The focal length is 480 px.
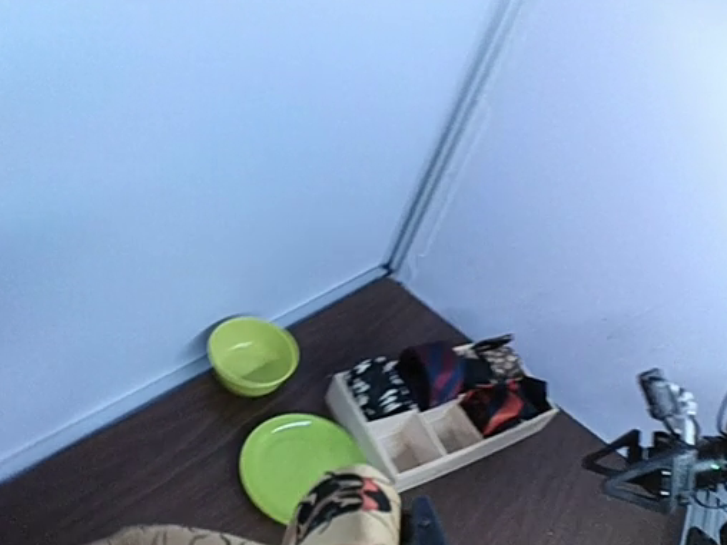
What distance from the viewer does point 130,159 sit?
375mm

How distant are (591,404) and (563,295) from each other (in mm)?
216

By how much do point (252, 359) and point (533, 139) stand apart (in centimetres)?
54.5

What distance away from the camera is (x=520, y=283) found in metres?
0.818

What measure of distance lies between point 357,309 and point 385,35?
0.439 m

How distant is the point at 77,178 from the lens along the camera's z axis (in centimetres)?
34.2

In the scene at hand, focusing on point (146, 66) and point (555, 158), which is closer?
point (146, 66)

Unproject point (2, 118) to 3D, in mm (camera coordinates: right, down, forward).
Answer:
(-254, -106, 261)

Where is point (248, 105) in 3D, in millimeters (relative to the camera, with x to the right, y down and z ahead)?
(-114, -164, 446)

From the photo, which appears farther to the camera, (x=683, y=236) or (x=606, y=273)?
(x=606, y=273)

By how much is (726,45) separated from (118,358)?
0.879 m

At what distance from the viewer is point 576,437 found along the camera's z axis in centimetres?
70.9

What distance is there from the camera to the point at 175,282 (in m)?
0.508

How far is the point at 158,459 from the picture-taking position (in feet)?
1.589

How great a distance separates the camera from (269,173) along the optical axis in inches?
20.87

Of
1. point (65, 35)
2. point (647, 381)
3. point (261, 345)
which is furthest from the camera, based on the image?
point (261, 345)

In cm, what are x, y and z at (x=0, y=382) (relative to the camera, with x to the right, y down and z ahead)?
(-35.1, 10.6, 36.8)

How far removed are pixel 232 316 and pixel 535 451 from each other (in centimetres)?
48.4

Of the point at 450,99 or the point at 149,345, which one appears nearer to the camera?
the point at 149,345

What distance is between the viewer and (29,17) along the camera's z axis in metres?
0.235

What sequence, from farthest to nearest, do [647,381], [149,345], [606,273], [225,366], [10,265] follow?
[606,273], [225,366], [149,345], [647,381], [10,265]

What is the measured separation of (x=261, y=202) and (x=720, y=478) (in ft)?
1.989

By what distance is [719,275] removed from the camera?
588mm
